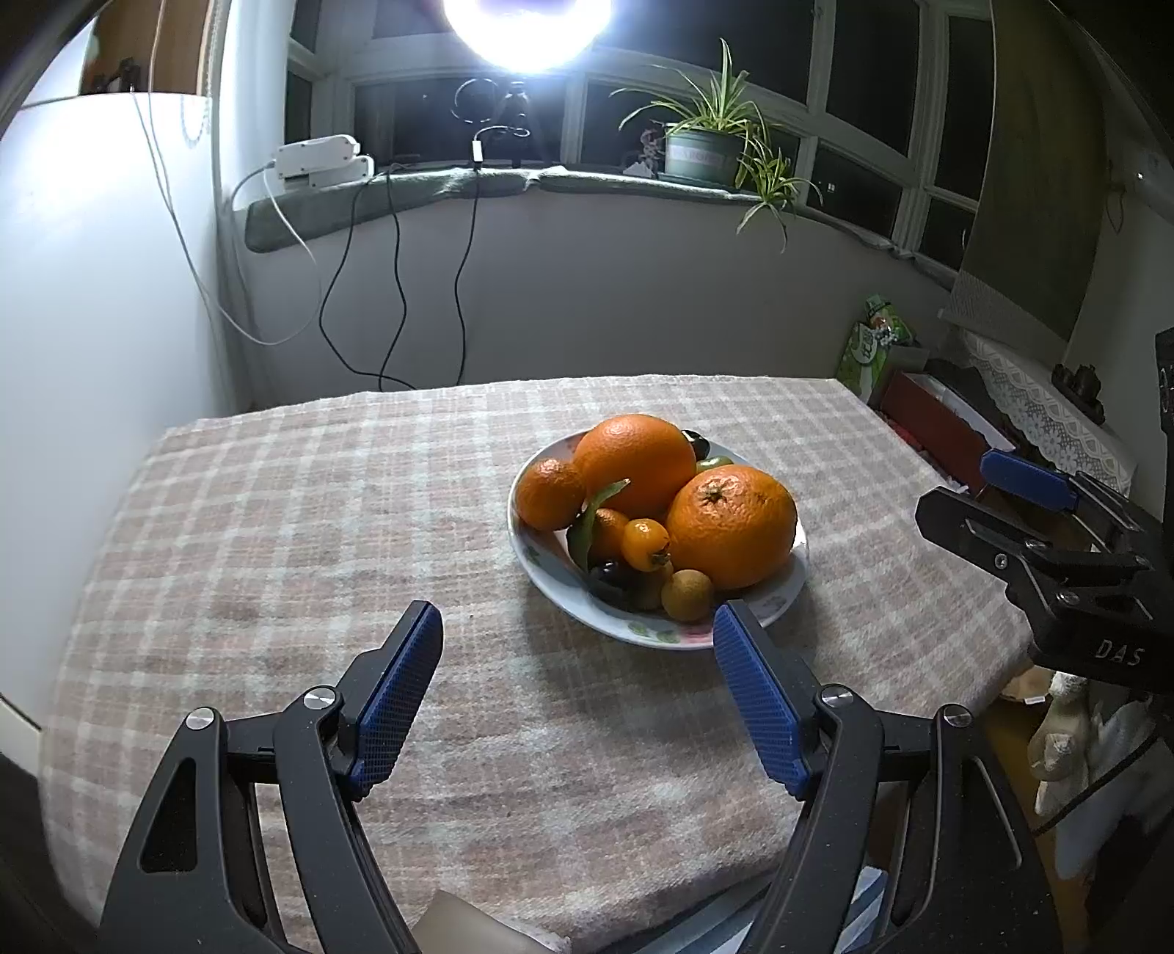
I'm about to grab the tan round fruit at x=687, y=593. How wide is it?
roughly 1.0 inches
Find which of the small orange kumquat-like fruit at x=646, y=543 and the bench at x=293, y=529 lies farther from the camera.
the bench
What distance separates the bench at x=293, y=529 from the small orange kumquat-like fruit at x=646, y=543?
roughly 9.1 inches
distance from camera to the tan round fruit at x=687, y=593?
roughly 8.2 inches
